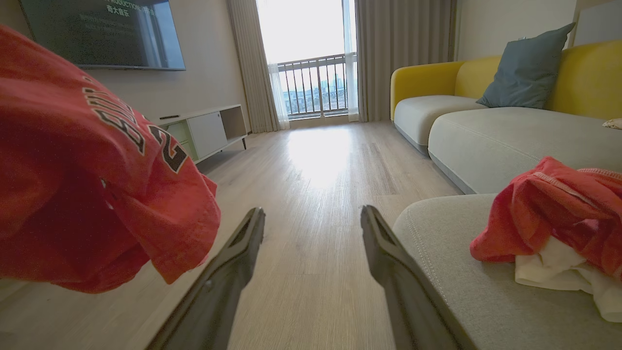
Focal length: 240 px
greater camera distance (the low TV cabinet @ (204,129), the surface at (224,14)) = surface at (224,14)
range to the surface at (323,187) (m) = 1.46
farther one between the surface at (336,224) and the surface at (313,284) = surface at (336,224)
